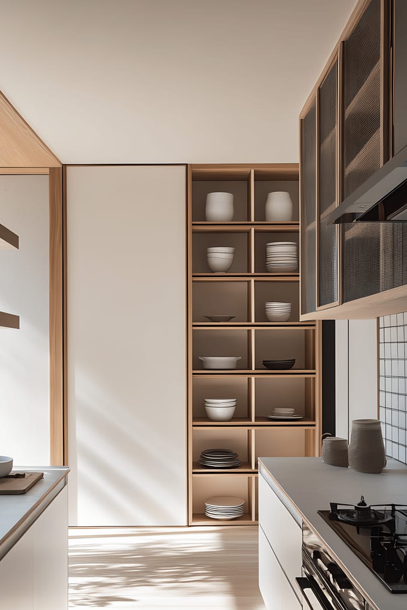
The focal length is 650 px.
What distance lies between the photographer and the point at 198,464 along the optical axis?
186 inches

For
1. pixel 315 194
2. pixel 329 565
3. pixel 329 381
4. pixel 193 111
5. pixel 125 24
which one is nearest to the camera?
pixel 329 565

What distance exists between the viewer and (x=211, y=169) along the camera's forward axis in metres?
4.63

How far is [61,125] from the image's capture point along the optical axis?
12.2ft

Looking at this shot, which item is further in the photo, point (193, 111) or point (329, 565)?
point (193, 111)

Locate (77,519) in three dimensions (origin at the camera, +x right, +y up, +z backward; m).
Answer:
(-0.87, -1.49, -4.44)

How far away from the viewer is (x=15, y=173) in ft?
15.0

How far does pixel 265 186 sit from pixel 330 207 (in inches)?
95.2

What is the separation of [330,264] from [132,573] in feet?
6.99

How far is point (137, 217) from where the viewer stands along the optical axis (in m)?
4.56

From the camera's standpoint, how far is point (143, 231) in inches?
179

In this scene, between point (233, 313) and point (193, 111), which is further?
point (233, 313)

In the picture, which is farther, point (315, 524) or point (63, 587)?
point (63, 587)

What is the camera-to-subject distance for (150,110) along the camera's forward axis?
138 inches

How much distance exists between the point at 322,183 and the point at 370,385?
3.85ft

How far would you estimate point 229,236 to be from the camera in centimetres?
498

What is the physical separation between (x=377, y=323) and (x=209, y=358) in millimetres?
1498

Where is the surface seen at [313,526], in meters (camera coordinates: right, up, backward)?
(0.31, -0.64, -1.87)

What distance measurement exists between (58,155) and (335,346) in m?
2.24

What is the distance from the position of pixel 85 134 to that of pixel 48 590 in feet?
8.56

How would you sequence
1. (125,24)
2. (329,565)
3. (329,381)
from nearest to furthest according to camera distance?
(329,565) → (125,24) → (329,381)

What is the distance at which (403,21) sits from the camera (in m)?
1.84

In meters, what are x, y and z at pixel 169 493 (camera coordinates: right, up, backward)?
(-0.24, -1.31, -4.49)
